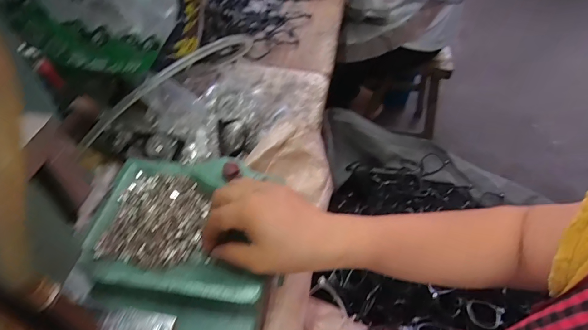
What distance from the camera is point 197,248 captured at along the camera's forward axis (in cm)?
36.7

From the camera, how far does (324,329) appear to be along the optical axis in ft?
1.625

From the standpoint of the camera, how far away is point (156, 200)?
1.298 feet

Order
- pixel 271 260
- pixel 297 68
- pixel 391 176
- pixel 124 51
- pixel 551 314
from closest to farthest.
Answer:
pixel 551 314, pixel 271 260, pixel 124 51, pixel 297 68, pixel 391 176

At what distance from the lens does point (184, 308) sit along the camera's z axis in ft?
1.119

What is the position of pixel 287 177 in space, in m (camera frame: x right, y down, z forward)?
(-0.009, 0.018, 0.507)

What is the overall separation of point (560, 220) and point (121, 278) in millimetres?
405

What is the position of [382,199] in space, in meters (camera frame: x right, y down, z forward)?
(0.208, 0.081, 0.850)

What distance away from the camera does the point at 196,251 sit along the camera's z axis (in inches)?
14.34

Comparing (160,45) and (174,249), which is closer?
(174,249)

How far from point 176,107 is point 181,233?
25.6 cm

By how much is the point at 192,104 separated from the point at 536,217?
469 mm

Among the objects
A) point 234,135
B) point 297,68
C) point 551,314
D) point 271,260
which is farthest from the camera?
point 297,68

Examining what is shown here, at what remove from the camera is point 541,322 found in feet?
0.796

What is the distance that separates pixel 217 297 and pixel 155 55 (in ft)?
1.181

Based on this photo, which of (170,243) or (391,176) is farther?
(391,176)

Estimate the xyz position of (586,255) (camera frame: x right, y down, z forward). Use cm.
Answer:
(19.0, 5.9, 23.6)

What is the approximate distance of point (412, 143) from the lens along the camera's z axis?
44.74 inches

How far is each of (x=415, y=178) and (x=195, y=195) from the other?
2.217 ft

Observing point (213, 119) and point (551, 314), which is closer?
point (551, 314)

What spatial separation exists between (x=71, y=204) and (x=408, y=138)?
1.019 m

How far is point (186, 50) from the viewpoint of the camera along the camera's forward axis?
559mm

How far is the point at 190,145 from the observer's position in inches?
19.87
